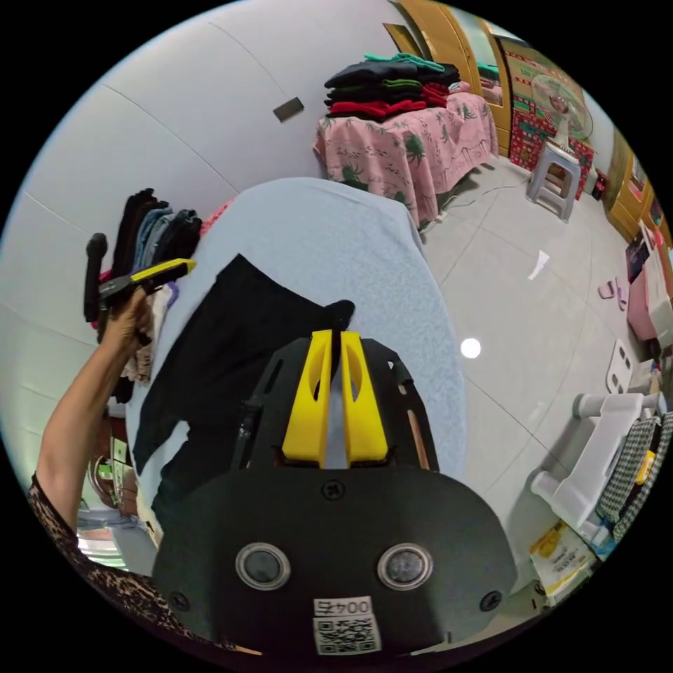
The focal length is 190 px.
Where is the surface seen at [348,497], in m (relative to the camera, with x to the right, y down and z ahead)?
(0.003, 0.042, 0.043)

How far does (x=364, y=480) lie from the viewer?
4.7 centimetres

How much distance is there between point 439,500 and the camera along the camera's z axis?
0.04 m

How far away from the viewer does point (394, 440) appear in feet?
0.20

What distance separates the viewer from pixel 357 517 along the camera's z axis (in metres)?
0.04

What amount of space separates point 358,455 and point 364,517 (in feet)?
0.07

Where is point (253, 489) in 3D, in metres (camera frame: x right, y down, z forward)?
(-0.024, 0.042, 0.043)

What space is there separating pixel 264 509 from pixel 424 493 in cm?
4.5

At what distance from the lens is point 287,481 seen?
46mm

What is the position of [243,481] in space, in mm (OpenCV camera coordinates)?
(-27, 41, 45)

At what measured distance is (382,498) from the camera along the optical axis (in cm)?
4.2

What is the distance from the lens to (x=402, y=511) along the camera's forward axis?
3.9 centimetres

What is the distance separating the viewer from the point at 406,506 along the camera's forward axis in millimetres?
40

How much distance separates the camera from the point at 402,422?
68 millimetres
